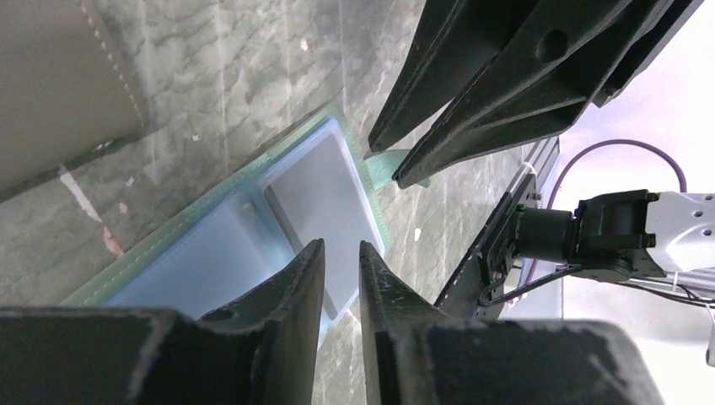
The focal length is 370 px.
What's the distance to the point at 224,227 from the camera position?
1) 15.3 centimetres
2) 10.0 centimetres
1

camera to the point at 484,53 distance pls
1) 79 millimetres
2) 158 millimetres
2

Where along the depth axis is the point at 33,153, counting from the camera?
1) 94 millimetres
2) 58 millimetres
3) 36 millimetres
1

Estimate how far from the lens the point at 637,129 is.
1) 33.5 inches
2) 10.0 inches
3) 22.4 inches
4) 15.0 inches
3

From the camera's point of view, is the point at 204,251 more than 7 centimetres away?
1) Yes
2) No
1

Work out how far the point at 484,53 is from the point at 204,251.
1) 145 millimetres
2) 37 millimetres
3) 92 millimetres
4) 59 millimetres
1

